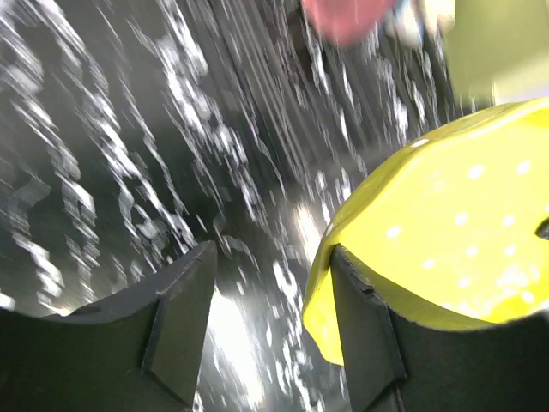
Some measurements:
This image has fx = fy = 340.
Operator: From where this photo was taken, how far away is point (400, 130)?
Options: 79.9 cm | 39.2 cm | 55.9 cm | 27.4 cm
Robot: 55.9 cm
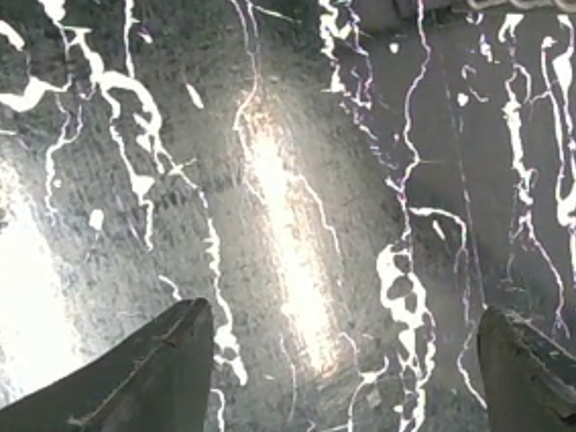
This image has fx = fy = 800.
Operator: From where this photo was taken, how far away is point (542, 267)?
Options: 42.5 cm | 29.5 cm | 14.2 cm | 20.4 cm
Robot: 42.5 cm
